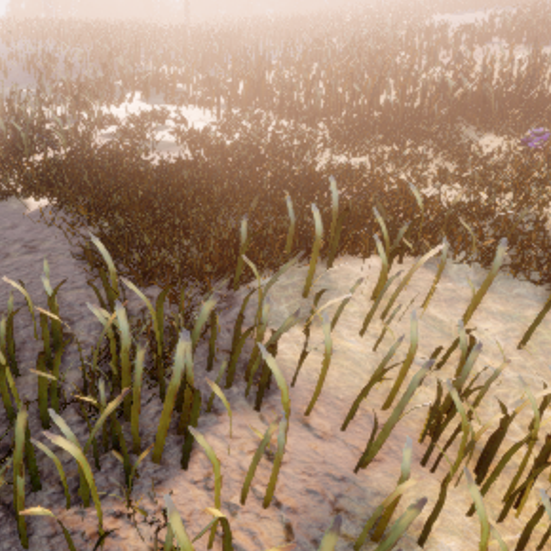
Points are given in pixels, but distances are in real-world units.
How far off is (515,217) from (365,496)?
21.6 feet

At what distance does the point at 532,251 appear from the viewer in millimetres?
9552

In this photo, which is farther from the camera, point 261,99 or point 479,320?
point 261,99

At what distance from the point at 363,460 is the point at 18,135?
13.8 metres

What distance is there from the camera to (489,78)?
1990 centimetres

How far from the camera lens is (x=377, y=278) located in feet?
28.3

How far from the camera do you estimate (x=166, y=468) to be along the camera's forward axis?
4.37 metres

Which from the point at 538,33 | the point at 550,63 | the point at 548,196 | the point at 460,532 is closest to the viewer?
the point at 460,532

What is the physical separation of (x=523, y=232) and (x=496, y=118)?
8.98 m

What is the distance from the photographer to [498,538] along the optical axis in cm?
389

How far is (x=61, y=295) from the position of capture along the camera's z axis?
7.39m

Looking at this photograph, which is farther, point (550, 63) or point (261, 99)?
point (550, 63)

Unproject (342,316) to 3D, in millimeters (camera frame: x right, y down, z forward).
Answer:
(730, 525, 7549)

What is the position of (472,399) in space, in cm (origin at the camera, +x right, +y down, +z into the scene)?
(195, 133, 675)

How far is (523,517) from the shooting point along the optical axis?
5157 millimetres

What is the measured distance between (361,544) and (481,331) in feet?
14.7

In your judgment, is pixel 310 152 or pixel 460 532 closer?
pixel 460 532

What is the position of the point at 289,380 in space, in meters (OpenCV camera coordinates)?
(0.10, 1.06, 6.09)

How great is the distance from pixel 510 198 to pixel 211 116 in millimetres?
11372

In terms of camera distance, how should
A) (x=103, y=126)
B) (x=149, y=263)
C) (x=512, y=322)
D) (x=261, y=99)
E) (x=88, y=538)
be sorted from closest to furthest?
(x=88, y=538) → (x=149, y=263) → (x=512, y=322) → (x=103, y=126) → (x=261, y=99)

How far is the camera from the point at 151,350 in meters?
5.97

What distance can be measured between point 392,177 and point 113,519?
11.1 meters

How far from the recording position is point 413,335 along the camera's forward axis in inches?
234
